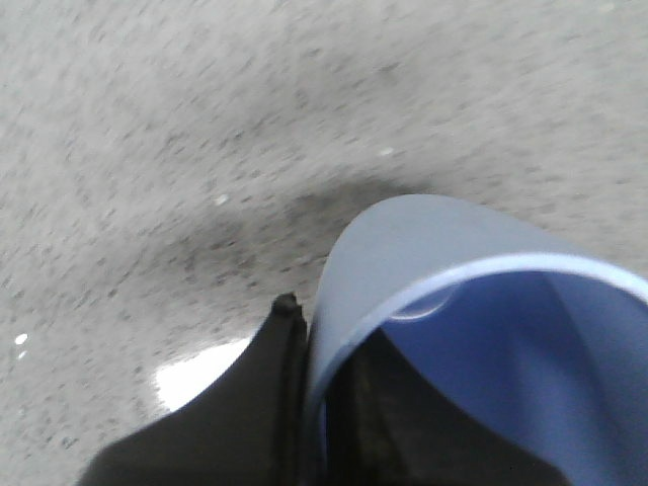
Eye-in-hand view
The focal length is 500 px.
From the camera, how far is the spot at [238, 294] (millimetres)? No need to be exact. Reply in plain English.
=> The spot at [238, 294] sits about 209 millimeters away.
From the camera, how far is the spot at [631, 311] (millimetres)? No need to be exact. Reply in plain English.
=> The spot at [631, 311] sits about 116 millimeters away.
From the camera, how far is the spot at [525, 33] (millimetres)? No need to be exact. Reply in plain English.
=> The spot at [525, 33] sits about 216 millimeters away.
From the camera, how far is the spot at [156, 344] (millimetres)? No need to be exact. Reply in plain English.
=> The spot at [156, 344] sits about 207 millimeters away.
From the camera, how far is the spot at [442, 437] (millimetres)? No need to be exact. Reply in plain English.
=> The spot at [442, 437] sits about 63 millimeters away.
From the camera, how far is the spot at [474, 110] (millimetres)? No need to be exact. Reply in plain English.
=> The spot at [474, 110] sits about 215 millimeters away.
